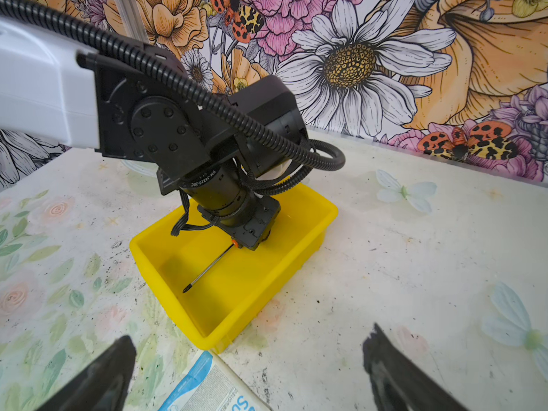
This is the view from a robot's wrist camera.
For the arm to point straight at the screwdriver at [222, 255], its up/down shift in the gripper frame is 13.7 centimetres down.
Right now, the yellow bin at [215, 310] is 24.4 centimetres from the gripper tips.
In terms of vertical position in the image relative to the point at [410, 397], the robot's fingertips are further up.
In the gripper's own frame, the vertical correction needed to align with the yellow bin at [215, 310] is 16.9 centimetres down.
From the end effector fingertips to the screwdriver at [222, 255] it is 28.2 centimetres.
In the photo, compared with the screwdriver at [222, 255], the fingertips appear lower.
